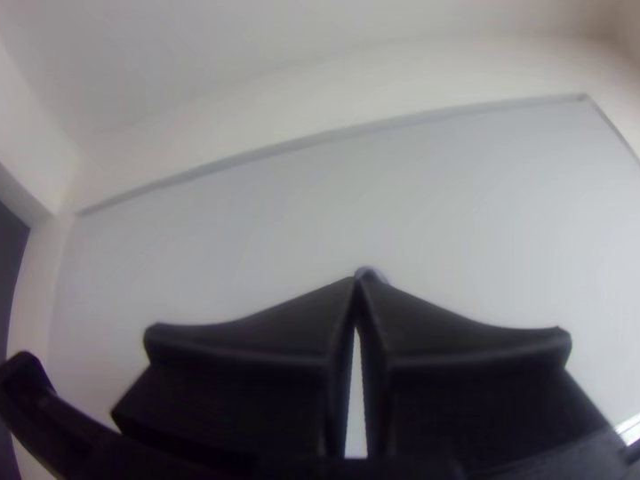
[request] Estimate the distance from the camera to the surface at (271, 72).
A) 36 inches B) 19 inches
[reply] A)
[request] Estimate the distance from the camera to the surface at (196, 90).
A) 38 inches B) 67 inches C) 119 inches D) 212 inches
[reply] A)
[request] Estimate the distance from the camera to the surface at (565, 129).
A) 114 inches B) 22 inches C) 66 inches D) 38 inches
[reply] B)
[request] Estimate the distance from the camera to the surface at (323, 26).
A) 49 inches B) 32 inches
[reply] B)
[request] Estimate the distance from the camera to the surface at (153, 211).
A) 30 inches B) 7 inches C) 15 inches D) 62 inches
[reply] A)
